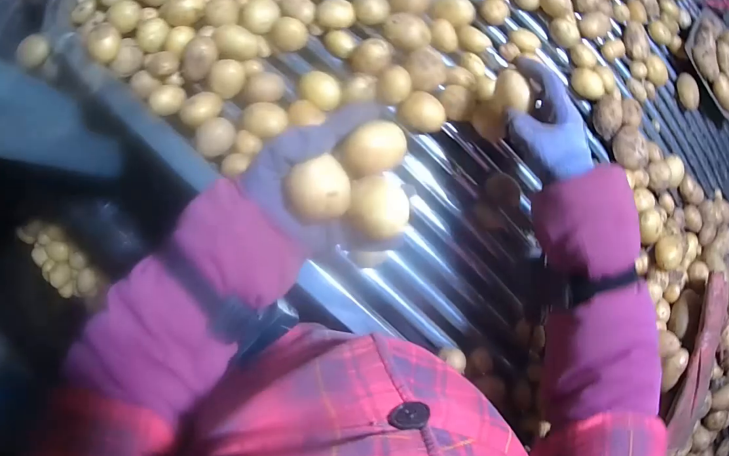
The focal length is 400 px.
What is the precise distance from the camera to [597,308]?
10.92 inches

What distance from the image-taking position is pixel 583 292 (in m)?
0.290

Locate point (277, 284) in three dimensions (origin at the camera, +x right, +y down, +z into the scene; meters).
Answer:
(-0.065, 0.042, 0.294)

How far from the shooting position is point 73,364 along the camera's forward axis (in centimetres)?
21.8

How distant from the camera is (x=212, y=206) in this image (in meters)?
0.267

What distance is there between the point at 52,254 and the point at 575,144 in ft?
2.830

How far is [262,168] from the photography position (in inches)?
10.72

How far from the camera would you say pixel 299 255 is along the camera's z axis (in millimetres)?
297

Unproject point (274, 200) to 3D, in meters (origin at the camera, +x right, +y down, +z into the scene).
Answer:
(-0.063, -0.019, 0.280)

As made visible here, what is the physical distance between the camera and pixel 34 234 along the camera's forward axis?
0.622 m

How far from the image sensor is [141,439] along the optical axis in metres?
0.193

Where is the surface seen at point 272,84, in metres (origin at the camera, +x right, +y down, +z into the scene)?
(-0.092, -0.149, 0.390)

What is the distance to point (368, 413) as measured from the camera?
0.193 m
